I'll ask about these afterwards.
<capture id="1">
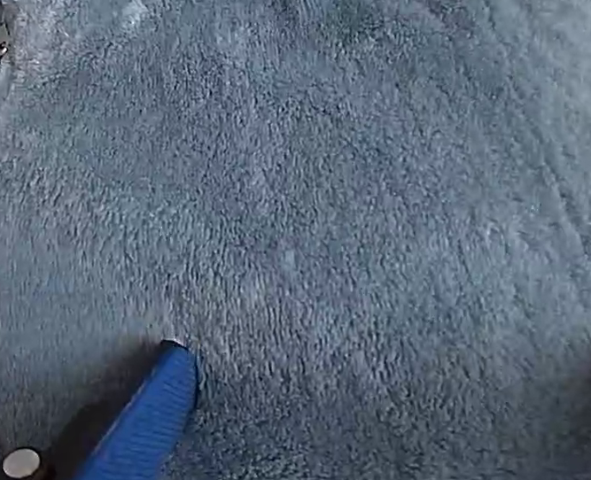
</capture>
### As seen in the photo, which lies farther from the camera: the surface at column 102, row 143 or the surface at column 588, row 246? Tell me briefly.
Probably the surface at column 102, row 143.

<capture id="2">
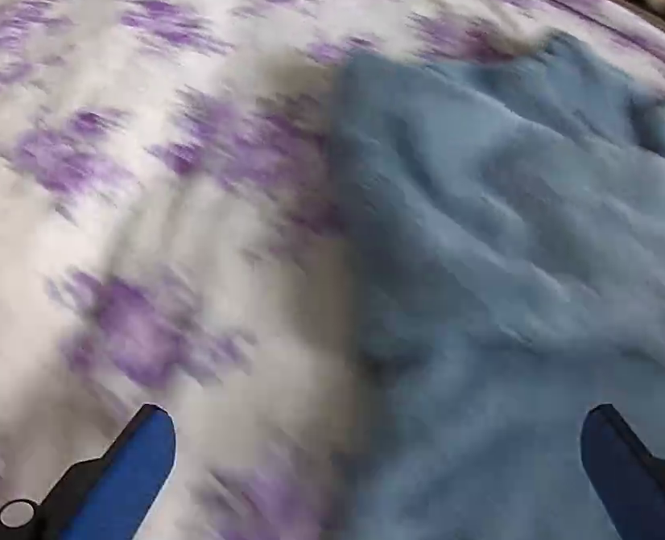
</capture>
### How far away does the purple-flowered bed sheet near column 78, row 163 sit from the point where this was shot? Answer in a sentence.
The depth is 16.6cm.

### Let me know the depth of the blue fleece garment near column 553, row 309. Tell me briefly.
About 14.3cm.

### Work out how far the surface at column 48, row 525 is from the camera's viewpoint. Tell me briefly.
Approximately 6.6cm.

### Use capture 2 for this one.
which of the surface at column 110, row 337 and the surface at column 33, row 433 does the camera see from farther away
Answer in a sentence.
It would be the surface at column 110, row 337.

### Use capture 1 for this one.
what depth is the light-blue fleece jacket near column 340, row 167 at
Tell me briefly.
12.2cm or so.

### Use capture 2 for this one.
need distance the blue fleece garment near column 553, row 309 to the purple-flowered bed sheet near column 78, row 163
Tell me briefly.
Roughly 17.4cm in a straight line.

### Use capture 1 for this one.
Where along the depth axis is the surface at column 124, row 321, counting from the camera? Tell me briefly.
Somewhere near 11.6cm.

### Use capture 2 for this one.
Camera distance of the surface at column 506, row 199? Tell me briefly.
Maybe 19.1cm.

